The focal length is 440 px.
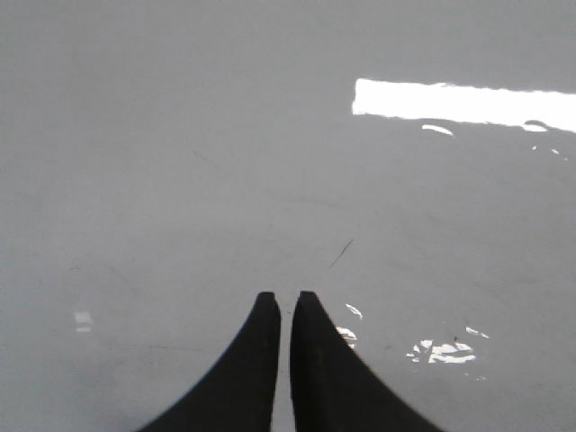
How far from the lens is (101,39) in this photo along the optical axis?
273 millimetres

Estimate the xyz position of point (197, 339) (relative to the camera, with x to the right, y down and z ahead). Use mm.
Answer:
(-44, 69, 218)

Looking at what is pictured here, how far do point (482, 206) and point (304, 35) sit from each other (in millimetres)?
142

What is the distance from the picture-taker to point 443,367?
20.7 centimetres

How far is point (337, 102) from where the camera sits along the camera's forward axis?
0.832ft

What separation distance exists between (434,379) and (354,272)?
0.06 m

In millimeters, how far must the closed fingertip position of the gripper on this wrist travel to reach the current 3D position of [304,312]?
19

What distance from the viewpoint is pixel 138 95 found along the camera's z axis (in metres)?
0.26

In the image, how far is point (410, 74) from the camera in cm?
25.7

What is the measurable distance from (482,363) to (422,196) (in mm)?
84

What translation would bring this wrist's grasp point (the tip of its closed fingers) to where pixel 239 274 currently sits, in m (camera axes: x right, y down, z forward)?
(-0.024, 0.006, 0.110)

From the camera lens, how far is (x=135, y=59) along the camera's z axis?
267 millimetres

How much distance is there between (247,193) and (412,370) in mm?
119

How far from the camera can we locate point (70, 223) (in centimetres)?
23.7

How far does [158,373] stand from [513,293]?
0.567 feet

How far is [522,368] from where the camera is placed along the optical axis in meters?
0.20

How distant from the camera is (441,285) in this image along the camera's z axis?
218 mm

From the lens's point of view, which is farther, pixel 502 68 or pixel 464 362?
pixel 502 68

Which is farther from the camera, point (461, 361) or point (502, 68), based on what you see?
point (502, 68)

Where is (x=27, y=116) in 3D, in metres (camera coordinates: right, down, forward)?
(-0.151, -0.047, 0.258)

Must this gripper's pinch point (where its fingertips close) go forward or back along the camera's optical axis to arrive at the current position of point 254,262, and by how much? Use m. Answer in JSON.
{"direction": "forward", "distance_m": 0.111}

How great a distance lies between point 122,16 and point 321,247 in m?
0.19

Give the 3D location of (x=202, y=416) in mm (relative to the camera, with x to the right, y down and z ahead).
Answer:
(-12, 31, 63)

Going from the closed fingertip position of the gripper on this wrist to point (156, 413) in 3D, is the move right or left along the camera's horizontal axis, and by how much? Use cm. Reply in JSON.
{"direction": "left", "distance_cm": 6.1}
